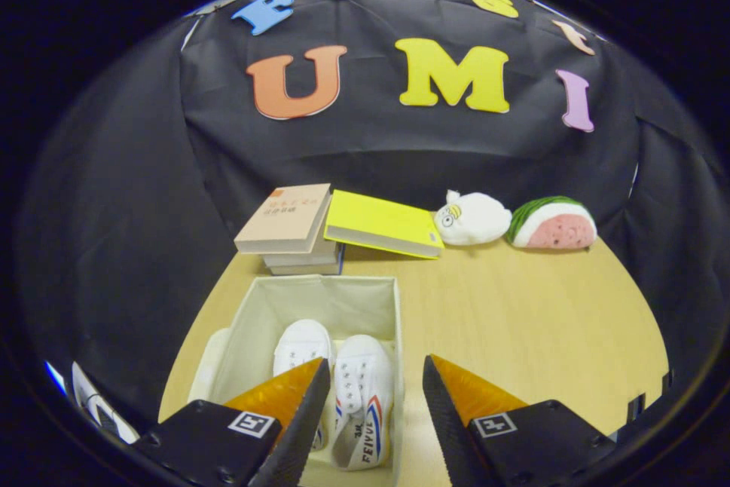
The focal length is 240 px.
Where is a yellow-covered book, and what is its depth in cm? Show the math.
Position in the image: (375, 223)
Edges: (328, 213), (440, 238)
Size in the image = sqrt((440 - 328)^2 + (238 - 213)^2) = 115 px
Physical size: about 25.7 cm
Depth = focal length * physical size / size in the image = 240 * 25.7 / 115 = 53.6 cm
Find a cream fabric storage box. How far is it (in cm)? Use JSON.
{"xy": [352, 304], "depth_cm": 31.2}
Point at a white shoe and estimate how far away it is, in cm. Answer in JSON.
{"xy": [304, 344], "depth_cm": 29.7}
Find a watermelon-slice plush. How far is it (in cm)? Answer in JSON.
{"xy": [552, 223], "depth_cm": 48.6}
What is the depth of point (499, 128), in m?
0.58
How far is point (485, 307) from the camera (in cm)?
42.7
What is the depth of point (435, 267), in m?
0.52
